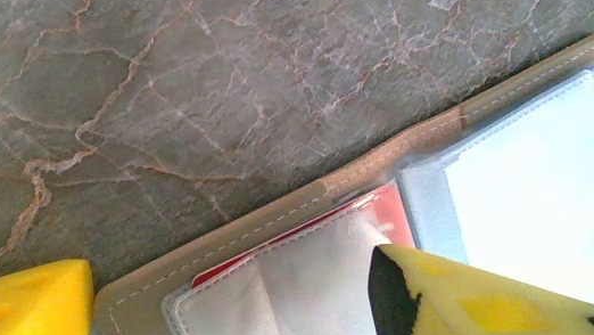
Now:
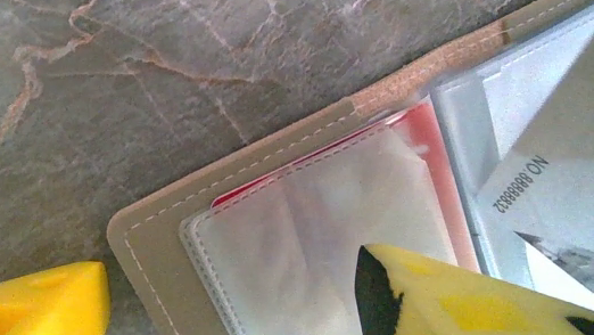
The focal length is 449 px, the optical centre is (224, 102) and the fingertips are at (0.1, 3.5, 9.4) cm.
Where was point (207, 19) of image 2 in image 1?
[201, 126]
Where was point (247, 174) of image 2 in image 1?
[226, 252]
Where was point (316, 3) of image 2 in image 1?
[300, 106]
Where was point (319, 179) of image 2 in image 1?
[292, 257]
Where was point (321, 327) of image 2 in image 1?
out of view
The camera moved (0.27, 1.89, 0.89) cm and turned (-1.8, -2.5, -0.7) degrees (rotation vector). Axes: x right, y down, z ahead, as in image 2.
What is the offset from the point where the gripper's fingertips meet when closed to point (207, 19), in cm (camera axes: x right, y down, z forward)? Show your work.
In image 1: (201, 126)
Lens distortion: small
With the camera's turn undone = (201, 126) rotated by (1.8, 2.5, 0.7) degrees = (220, 112)
Shift in y = 112 − 19 = 93 px
Pixels from centre = 112 − 102 = 10 px
Depth = (focal length × move down − pixels from centre × move ahead) ÷ shift = (449 × 1.89 − 10 × 0.89) ÷ 93 = (848.61 − 8.9) ÷ 93 = 839.71 ÷ 93 = 9.0 cm
Right of the camera = (x − centre x) × depth ÷ focal length = (207 − 224) × 9.0 ÷ 449 = -0.3 cm
Down from the camera = (y − centre y) × depth ÷ focal length = (19 − 102) × 9.0 ÷ 449 = -1.7 cm
From the fingertips = (right, down, depth) − fingertips = (-0.3, -1.7, 9.0) − (0.1, 3.5, 9.4) = (-0.4, -5.2, -0.4) cm
Between the fingers? no
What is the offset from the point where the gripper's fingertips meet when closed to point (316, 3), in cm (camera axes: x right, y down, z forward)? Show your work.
In image 1: (300, 106)
Lens distortion: small
With the camera's turn undone = (300, 106) rotated by (1.8, 2.5, 0.7) degrees = (320, 93)
Shift in y = 93 − 3 = 90 px
Pixels from centre = 93 − 102 = -9 px
Depth = (focal length × move down − pixels from centre × move ahead) ÷ shift = (449 × 1.89 − (-9) × 0.89) ÷ 90 = (848.61 − (-8.01)) ÷ 90 = 856.62 ÷ 90 = 9.5 cm
Right of the camera = (x − centre x) × depth ÷ focal length = (316 − 224) × 9.5 ÷ 449 = 1.9 cm
Down from the camera = (y − centre y) × depth ÷ focal length = (3 − 102) × 9.5 ÷ 449 = -2.1 cm
From the fingertips = (right, down, depth) − fingertips = (1.9, -2.1, 9.5) − (0.1, 3.5, 9.4) = (1.8, -5.6, 0.1) cm
Between the fingers? no
